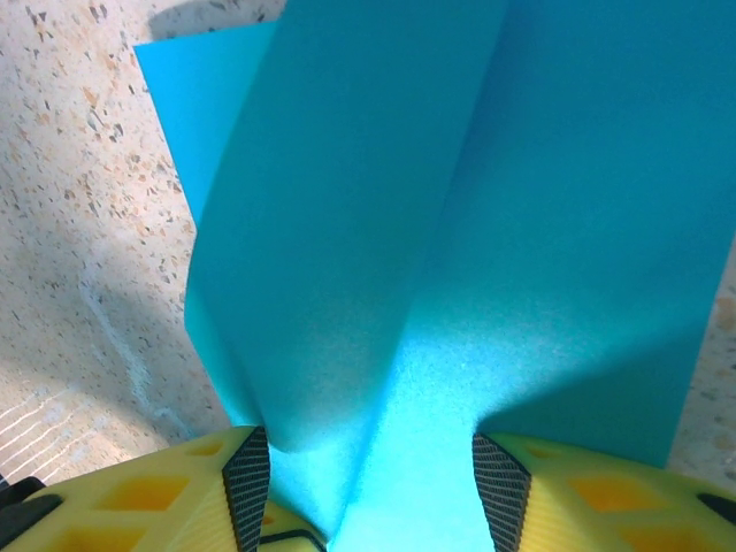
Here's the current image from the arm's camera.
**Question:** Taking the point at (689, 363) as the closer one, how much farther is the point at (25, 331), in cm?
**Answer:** Depth difference is 14.8 cm.

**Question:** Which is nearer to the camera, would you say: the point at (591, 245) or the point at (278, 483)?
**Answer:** The point at (591, 245), it seems.

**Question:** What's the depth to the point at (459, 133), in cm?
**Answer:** Somewhere near 6.4 cm.

